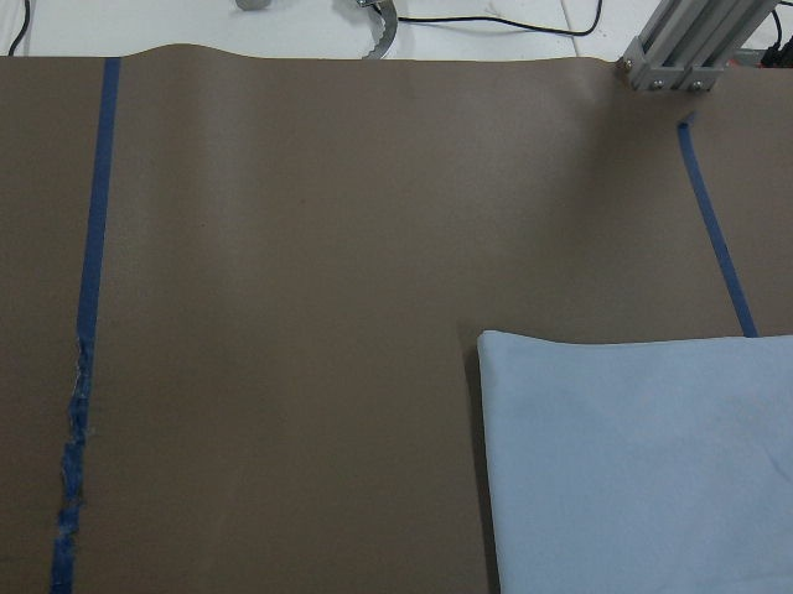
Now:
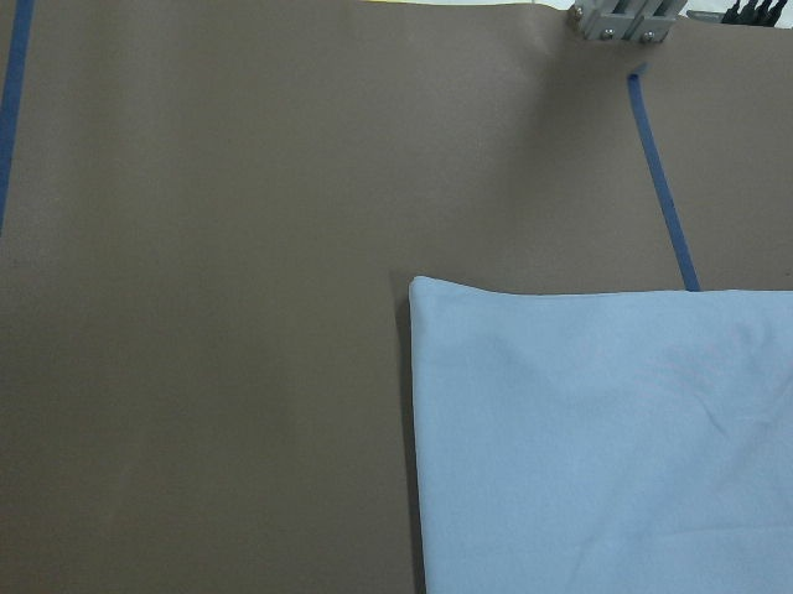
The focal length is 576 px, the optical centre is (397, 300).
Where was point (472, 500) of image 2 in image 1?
[548, 549]
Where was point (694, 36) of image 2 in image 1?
[740, 84]
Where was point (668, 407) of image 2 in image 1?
[733, 455]
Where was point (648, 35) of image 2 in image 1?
[697, 84]
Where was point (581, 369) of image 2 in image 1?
[647, 417]
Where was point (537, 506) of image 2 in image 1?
[610, 555]
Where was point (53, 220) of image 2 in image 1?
[145, 281]
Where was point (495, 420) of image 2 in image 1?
[565, 469]
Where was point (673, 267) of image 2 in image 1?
[730, 314]
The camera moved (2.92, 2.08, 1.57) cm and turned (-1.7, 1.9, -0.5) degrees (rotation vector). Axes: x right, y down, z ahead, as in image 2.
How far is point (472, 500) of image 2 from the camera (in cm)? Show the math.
In image 1: (548, 549)
Lens distortion: small
Corrected for the turn = (548, 549) rotated by (1.7, -1.9, 0.5) degrees = (524, 528)
Shift in x = 524 - 472 = 52 px
Pixels from centre = 524 - 397 = 127 px
Depth = (focal length * move right - pixels from centre * move ahead) / shift = (576 * 2.92 - 127 * 1.57) / 52 = (1681.92 - 199.39) / 52 = 1482.53 / 52 = 28.5 cm
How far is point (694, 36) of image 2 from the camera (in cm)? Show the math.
In image 1: (740, 84)
Lens distortion: small
Corrected for the turn = (740, 84) rotated by (1.7, -1.9, 0.5) degrees = (720, 72)
Shift in y = 72 - 36 = 36 px
Pixels from centre = 72 - 300 = -228 px
Depth = (focal length * move down - pixels from centre * move ahead) / shift = (576 * 2.08 - (-228) * 1.57) / 36 = (1198.08 - (-357.96)) / 36 = 1556.04 / 36 = 43.2 cm
